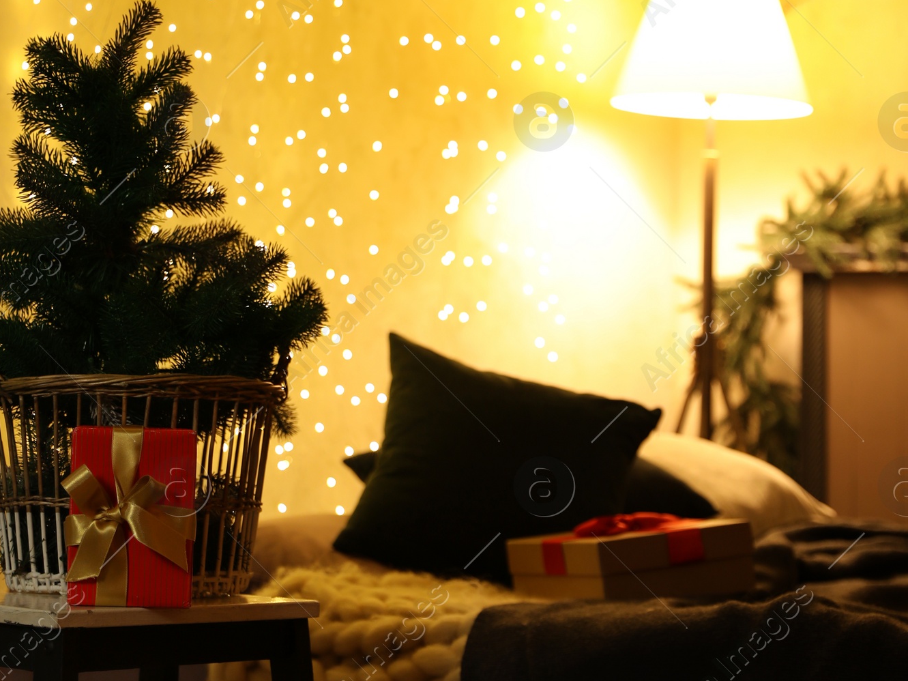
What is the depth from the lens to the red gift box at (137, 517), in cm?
140.6
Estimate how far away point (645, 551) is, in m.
2.080
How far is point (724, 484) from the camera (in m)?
2.961
